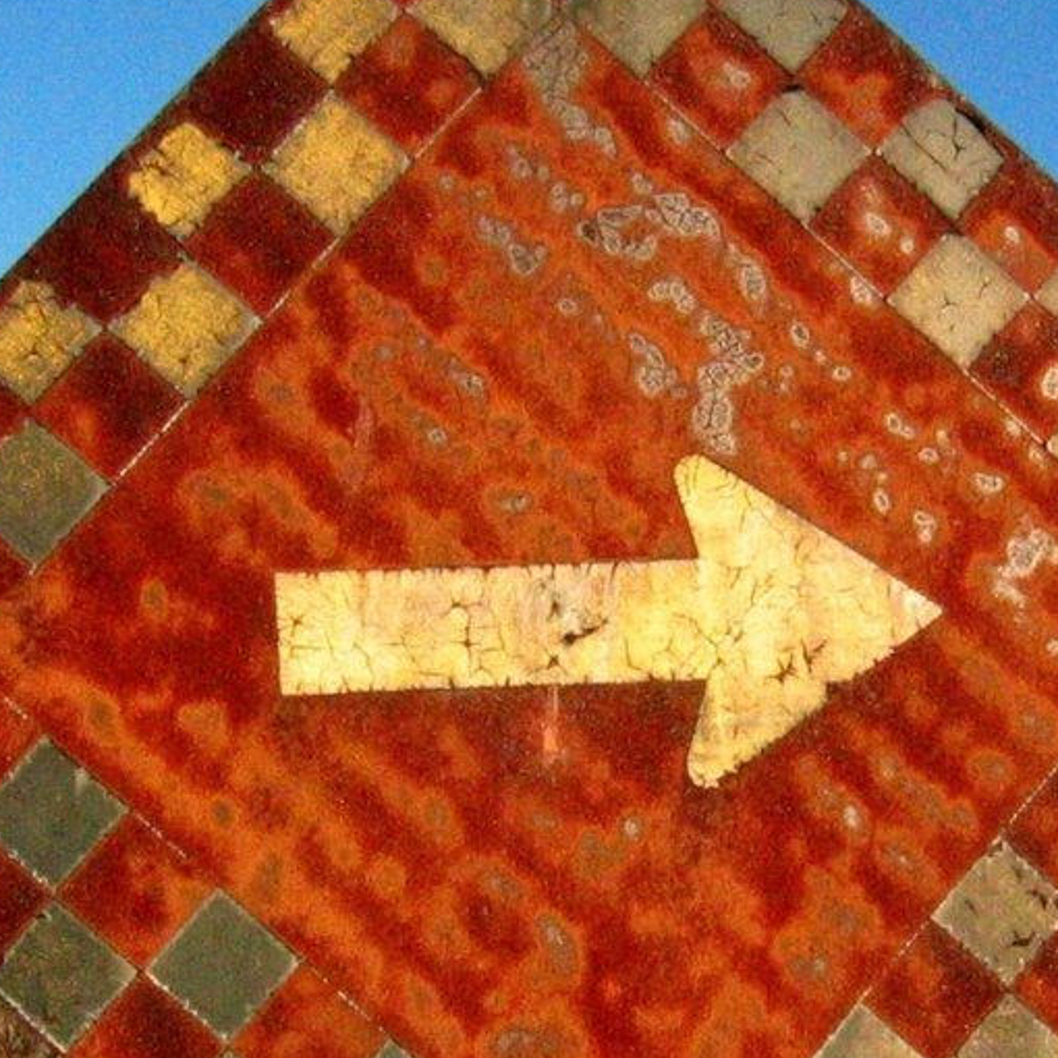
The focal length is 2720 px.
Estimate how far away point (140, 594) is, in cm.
157.2
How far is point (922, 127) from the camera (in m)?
1.594
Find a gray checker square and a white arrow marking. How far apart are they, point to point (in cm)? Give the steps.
Gray checker square: at (48, 812), depth ≈ 155.0 cm
White arrow marking: at (619, 623), depth ≈ 157.4 cm
Offset in the image plane ≈ 34.4 cm
Depth offset = 157.4 − 155.0 = 2.4 cm
Distance = √(offset in the image plane² + depth offset²) = √(34.4² + 2.4²) = 34.5 cm
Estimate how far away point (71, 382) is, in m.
1.570
